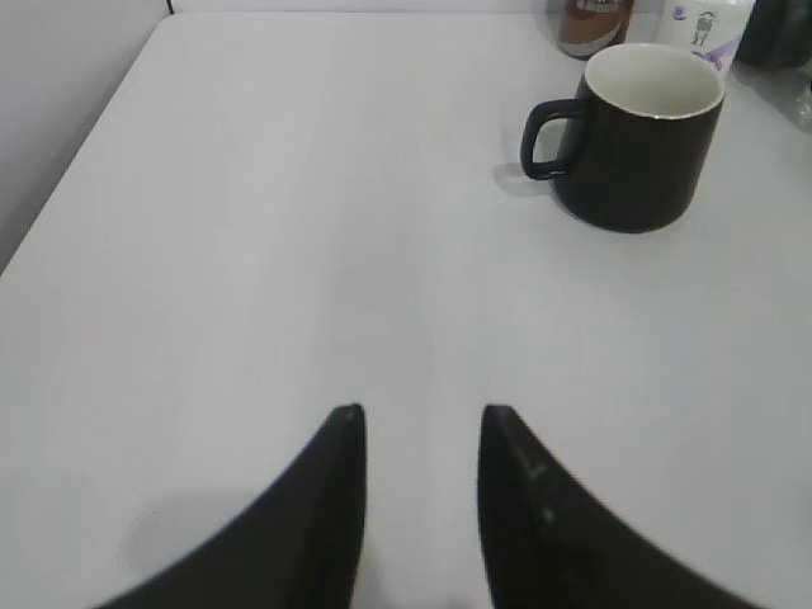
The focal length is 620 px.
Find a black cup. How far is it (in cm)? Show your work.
Location: (638, 133)
Edge pixels: (588, 223), (649, 44)
Span in the image = sqrt((649 - 588)^2 + (223 - 44)^2) = 189 px
Actual span ≈ 11.6 cm
Depth = focal length * actual span / span in the image = 620 * 11.6 / 189 = 38.1 cm
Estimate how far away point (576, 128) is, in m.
0.38
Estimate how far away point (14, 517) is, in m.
0.28
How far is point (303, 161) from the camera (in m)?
0.45
